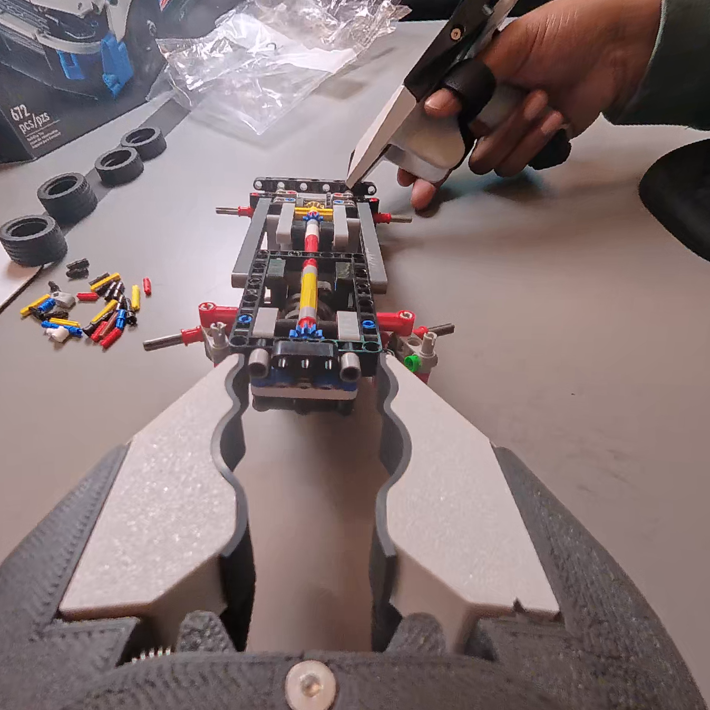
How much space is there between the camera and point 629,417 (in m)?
0.221

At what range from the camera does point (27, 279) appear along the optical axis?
1.035ft

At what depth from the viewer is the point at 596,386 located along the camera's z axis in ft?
0.766

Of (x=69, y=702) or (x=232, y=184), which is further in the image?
(x=232, y=184)

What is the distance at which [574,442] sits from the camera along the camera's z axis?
0.700 feet

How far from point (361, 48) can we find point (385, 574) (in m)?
0.540

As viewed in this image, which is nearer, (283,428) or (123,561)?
(123,561)

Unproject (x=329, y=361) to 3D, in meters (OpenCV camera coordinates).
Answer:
(-0.010, 0.003, 0.146)

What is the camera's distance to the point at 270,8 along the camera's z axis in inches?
20.72

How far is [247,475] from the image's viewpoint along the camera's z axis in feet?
0.683

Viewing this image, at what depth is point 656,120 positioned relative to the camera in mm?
323

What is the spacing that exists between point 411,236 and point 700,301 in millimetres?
174

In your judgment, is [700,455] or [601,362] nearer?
[700,455]

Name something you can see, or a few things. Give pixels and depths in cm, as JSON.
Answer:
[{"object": "lego chassis", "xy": [309, 275], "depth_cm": 18.3}, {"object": "tabletop", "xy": [574, 440], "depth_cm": 21.4}]

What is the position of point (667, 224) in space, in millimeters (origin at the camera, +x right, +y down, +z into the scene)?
(201, -81, 310)

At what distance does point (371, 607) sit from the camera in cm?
16.8

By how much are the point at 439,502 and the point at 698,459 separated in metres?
0.189

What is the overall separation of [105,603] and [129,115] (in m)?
0.592
